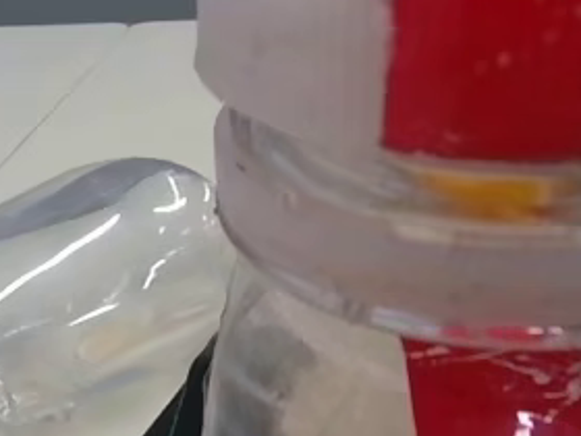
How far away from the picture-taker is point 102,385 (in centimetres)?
26.3

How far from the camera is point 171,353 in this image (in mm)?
274

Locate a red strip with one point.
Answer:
[519,11]

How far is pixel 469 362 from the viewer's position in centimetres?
5.8

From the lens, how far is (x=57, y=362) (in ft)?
0.804

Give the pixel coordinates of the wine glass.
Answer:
[79,283]

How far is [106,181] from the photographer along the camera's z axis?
0.851 ft

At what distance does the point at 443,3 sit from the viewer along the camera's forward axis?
0.195ft

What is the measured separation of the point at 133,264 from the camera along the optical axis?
0.818 ft
